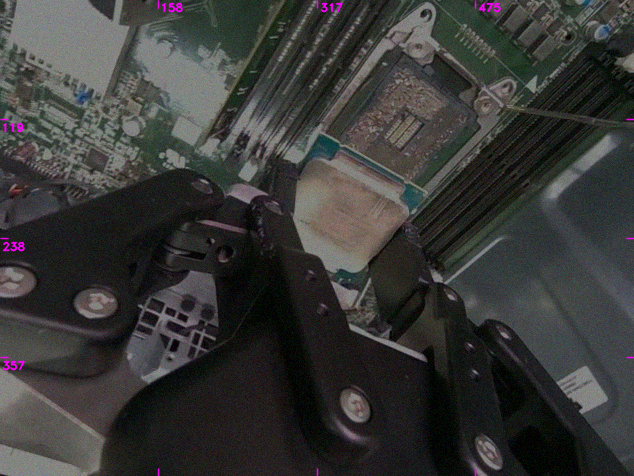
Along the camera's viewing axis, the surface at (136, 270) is 8.5 cm out.
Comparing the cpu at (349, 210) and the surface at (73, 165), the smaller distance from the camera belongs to the cpu at (349, 210).
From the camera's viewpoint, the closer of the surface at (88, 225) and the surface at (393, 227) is the surface at (88, 225).
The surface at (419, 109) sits 20.0 cm from the camera.
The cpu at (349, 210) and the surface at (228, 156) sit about 8.7 cm from each other.
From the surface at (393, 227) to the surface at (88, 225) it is 10.5 cm.
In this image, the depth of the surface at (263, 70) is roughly 19.2 cm.
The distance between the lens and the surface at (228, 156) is 20.4 cm.
